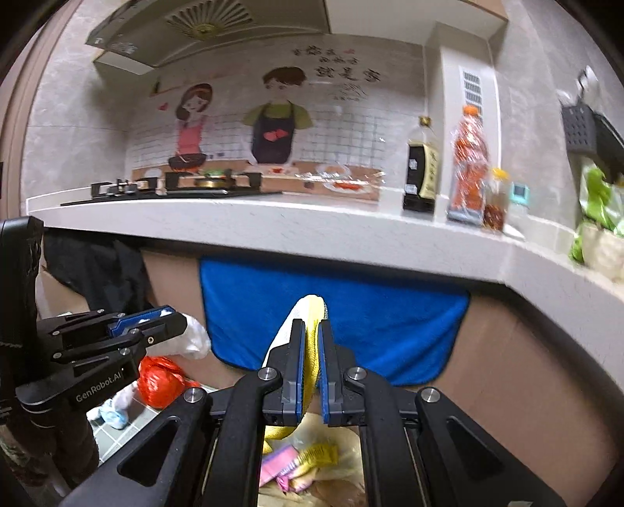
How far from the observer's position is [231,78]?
0.711m

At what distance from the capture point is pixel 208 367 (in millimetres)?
370

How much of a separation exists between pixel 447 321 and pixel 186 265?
0.368 meters

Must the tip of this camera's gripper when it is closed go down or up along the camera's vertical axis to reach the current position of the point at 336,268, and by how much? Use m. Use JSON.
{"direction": "up", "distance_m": 0.031}

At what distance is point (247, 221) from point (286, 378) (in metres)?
0.209

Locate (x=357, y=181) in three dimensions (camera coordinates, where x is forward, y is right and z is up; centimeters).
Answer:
(77.3, 16.0, 28.1)

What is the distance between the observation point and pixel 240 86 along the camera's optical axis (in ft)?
2.359

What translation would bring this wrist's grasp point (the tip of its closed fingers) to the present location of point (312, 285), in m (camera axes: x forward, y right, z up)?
(0.155, 0.002, 0.011)

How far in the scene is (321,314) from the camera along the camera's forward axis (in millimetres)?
137

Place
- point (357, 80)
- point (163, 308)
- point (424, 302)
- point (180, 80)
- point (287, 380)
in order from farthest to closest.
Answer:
point (180, 80), point (357, 80), point (424, 302), point (163, 308), point (287, 380)

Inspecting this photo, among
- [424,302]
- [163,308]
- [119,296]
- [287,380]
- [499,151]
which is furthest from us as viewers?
[499,151]

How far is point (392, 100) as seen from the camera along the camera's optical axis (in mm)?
662

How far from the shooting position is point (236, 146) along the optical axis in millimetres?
797

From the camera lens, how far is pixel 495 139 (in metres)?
0.475

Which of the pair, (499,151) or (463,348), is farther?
(499,151)

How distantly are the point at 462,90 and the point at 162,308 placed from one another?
0.833 meters

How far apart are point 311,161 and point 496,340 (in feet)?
2.457

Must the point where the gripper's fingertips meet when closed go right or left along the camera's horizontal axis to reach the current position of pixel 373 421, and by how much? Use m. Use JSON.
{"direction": "right", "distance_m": 0.017}

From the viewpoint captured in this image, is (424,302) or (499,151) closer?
(424,302)

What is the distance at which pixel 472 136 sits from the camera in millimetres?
384

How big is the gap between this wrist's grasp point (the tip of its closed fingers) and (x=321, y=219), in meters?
0.143

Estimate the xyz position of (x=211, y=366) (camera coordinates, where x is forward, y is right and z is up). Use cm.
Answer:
(36.7, -17.4, -18.1)

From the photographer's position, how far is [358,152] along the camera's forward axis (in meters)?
0.743

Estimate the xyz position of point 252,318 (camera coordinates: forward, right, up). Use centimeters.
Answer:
(30.6, -7.6, -7.2)

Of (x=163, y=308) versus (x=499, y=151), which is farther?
(x=499, y=151)

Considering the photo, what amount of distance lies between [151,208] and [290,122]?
25.65 inches

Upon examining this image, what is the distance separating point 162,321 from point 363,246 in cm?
20.0
